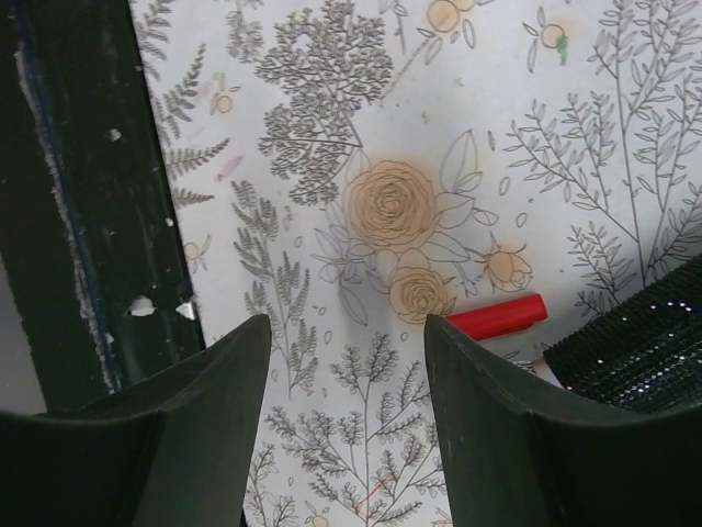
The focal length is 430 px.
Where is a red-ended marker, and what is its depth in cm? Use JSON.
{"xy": [508, 317], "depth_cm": 17.7}
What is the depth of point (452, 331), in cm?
12.6
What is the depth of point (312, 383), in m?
0.214
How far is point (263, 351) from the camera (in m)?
0.137
